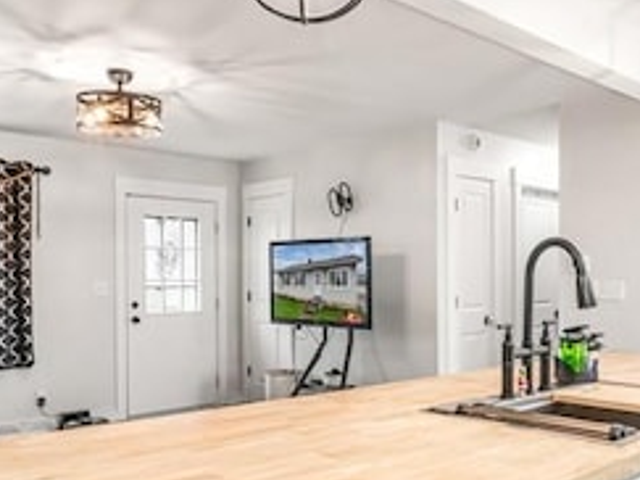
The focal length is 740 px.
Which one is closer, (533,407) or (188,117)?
(533,407)

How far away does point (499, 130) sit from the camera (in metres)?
5.75

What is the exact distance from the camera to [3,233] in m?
5.77

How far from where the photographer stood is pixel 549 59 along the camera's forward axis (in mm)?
3207

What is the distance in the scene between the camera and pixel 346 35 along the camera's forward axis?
3678 mm

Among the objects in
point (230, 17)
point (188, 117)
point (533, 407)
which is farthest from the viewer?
point (188, 117)

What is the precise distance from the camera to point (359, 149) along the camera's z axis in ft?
19.9

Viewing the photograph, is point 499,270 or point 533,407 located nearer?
point 533,407

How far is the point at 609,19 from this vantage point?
3.33 metres

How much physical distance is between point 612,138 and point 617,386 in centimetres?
258

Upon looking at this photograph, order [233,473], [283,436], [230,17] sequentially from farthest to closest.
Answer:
[230,17] → [283,436] → [233,473]

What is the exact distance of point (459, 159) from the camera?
5.56 m

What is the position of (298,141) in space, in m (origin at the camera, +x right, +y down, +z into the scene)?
(-0.14, -0.77, 6.21)

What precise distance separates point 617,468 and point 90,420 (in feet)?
17.0

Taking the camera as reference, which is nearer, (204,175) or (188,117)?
(188,117)

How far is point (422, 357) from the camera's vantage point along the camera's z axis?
17.8 ft

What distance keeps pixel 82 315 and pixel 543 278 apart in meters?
3.80

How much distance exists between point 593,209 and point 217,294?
382 cm

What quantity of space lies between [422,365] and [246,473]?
4.35 m

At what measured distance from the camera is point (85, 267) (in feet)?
20.7

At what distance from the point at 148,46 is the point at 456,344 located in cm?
293

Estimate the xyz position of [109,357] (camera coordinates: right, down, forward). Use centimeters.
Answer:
(-174, 102, 632)

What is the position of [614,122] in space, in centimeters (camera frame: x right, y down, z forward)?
(176, -68, 432)
